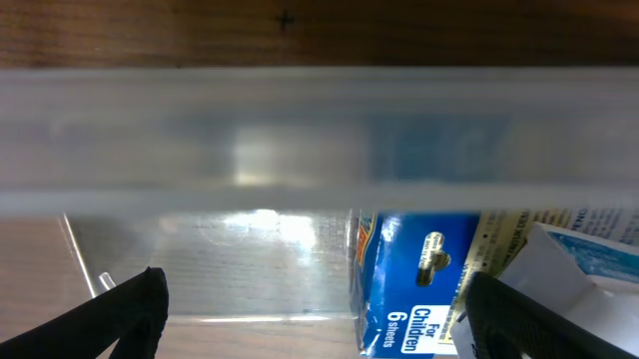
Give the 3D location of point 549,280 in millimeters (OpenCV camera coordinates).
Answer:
(69, 30, 95)

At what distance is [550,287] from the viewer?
94 mm

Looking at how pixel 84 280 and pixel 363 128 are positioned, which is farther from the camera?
pixel 84 280

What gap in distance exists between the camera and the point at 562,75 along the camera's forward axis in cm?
11.3

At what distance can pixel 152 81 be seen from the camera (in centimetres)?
10.9

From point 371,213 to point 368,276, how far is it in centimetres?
2.3

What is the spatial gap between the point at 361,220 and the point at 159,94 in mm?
85

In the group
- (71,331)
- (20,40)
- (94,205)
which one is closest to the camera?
(71,331)

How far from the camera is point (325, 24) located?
0.103 metres

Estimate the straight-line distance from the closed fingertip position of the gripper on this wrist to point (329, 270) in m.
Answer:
0.050

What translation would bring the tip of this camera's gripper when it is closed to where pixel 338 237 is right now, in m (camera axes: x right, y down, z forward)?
(0.010, -0.010, 0.042)

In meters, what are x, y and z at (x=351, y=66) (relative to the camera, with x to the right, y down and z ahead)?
(0.012, -0.038, 0.109)

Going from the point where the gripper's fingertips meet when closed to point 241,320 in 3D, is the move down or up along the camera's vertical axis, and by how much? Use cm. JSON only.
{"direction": "down", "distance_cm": 3.4}

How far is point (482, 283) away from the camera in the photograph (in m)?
0.087

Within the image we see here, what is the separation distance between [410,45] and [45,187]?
0.475 feet

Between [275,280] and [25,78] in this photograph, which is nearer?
[25,78]

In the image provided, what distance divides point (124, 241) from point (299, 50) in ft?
0.346

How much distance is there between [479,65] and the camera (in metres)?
0.110

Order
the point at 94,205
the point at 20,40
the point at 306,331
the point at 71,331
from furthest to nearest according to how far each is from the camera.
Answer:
the point at 306,331 > the point at 94,205 > the point at 20,40 > the point at 71,331

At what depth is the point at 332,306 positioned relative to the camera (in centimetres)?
15.4

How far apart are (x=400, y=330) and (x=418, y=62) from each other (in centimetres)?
9.7

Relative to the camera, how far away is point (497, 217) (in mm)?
103

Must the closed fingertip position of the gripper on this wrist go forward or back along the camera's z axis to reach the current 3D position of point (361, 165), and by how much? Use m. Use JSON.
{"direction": "forward", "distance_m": 0.031}

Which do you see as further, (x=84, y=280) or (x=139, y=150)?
(x=84, y=280)

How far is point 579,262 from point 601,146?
6.1cm

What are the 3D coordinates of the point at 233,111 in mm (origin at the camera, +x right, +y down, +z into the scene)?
(-30, -24, 116)

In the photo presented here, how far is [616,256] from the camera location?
3.86 inches
